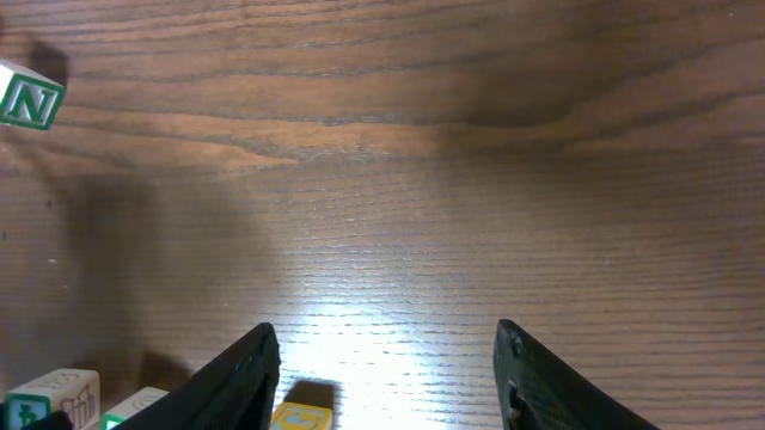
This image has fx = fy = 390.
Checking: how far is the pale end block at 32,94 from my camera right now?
The distance from the camera to the pale end block at 32,94 is 218 mm.

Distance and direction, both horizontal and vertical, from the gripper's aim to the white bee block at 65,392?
Depth aside, aligning with the white bee block at 65,392 needs a move of 174 mm to the left and 107 mm down.

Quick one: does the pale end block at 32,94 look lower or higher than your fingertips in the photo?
In the photo, the pale end block at 32,94 appears higher than the fingertips.

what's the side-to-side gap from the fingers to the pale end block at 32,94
Compared with the fingertips, the pale end block at 32,94 sits off to the side by 197 mm to the left.

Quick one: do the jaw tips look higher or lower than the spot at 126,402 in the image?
The jaw tips are higher in the image.

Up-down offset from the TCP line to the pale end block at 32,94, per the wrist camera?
The vertical component of the pale end block at 32,94's offset from the gripper axis, in the wrist image, is 42 mm up.

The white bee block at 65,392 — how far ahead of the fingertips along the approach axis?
Projected onto the approach axis, the distance from the fingertips to the white bee block at 65,392 comes to 79 mm.

